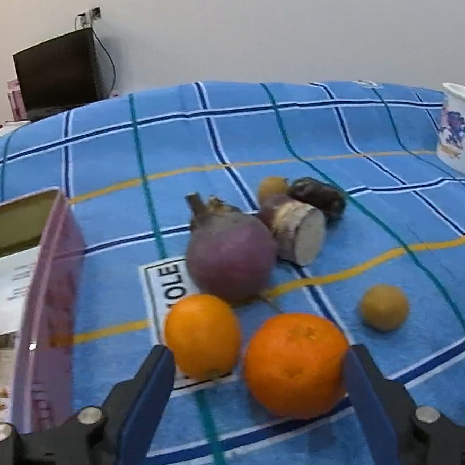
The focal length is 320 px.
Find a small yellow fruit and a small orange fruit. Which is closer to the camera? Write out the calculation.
Small yellow fruit: pixel (383, 306), depth ~ 15.5 cm
Small orange fruit: pixel (295, 354), depth ~ 12.0 cm
Compare the depths: 12.0 < 15.5
Closer: small orange fruit
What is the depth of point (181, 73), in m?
1.277
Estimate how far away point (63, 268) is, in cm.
16.7
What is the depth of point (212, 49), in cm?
115.7
